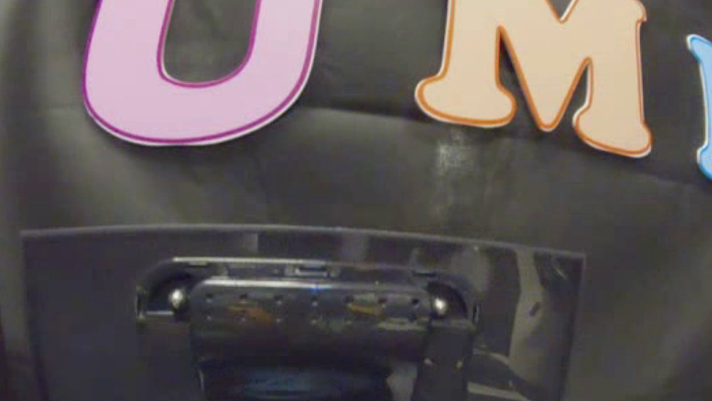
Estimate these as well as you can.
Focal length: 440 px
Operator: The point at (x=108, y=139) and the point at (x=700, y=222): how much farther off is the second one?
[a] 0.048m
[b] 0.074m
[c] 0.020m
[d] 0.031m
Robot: [b]
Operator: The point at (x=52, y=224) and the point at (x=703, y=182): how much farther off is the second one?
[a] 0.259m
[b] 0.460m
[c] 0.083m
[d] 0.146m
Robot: [c]
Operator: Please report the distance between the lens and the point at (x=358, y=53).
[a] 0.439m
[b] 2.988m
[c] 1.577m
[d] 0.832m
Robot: [a]
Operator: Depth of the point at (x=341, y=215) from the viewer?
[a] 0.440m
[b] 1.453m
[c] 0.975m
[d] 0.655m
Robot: [a]
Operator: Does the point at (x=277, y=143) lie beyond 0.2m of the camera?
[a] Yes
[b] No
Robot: [a]
